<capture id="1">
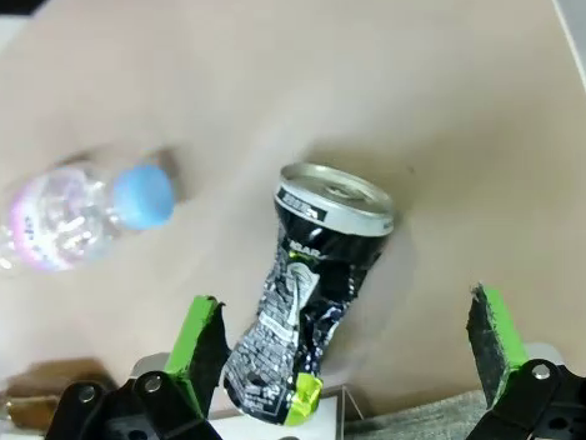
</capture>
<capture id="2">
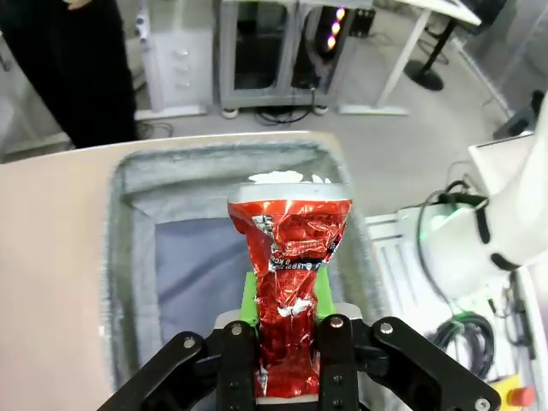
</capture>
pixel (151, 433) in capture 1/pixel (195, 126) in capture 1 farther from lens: pixel (195, 126) in capture 1
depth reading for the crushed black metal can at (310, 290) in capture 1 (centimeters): 19.4
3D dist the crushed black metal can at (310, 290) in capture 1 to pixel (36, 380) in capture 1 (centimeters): 32.1
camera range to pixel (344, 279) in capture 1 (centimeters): 19.2
